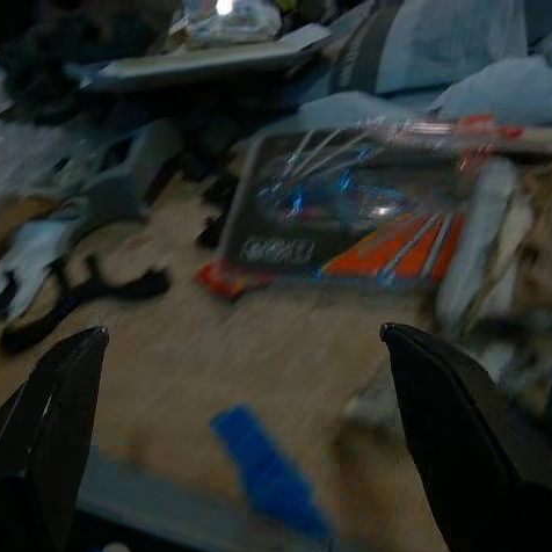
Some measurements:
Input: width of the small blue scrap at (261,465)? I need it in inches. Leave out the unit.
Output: 0.7
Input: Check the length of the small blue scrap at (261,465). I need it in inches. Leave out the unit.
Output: 1.9
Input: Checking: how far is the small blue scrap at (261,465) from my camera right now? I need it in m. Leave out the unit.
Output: 0.160
